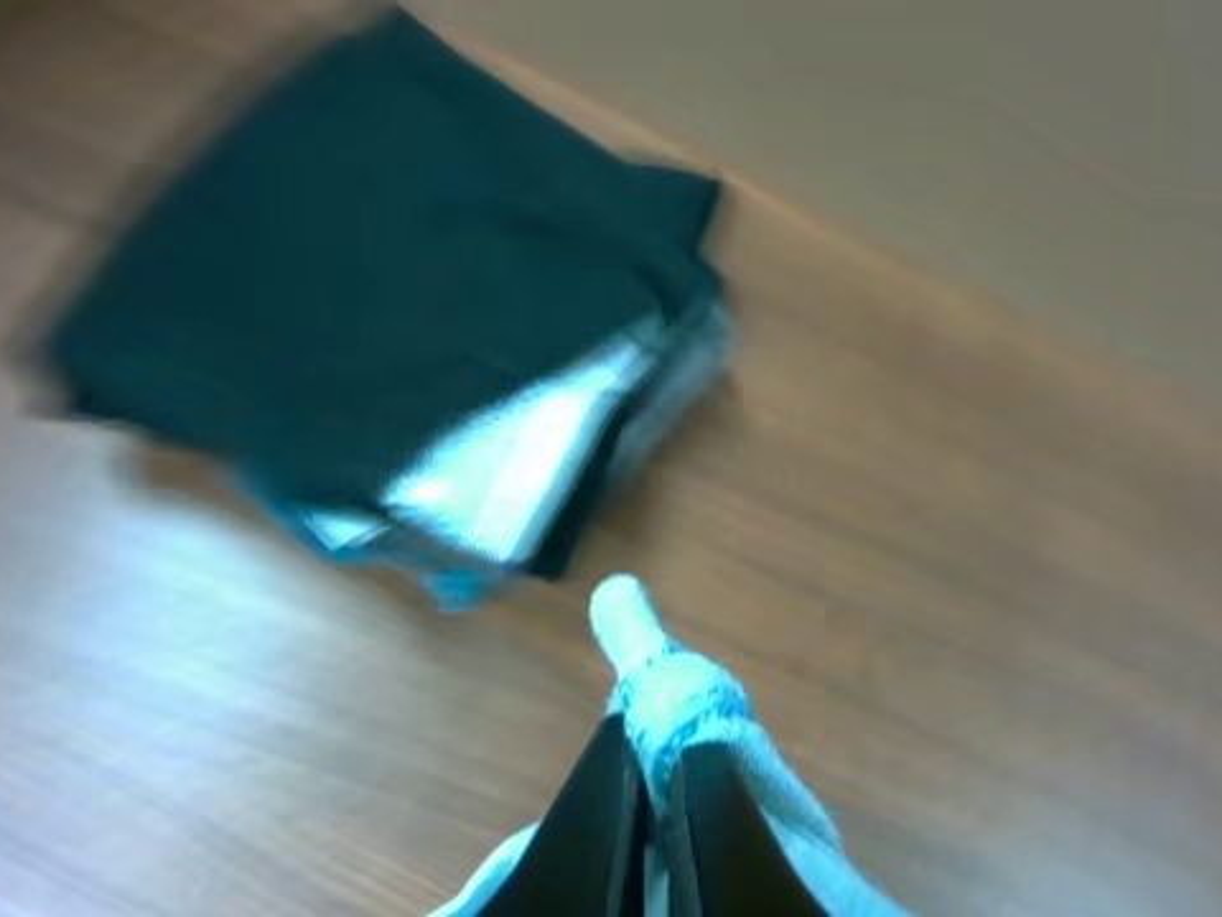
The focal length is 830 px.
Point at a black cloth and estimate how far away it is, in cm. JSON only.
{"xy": [398, 245], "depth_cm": 38.8}
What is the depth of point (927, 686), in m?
0.495
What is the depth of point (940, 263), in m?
0.613
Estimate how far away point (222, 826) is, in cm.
38.5
